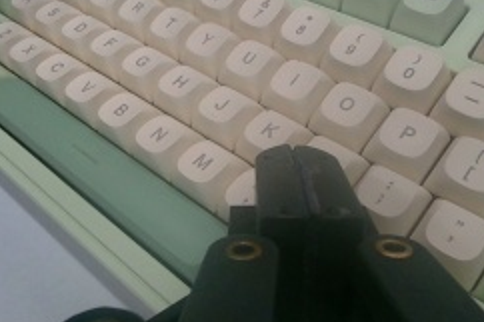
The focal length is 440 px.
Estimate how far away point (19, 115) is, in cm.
15.1
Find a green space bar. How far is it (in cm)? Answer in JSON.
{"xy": [169, 225], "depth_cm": 11.8}
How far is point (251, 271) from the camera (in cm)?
6.8
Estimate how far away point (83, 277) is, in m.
0.143
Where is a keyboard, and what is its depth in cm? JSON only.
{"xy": [123, 65], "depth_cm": 15.1}
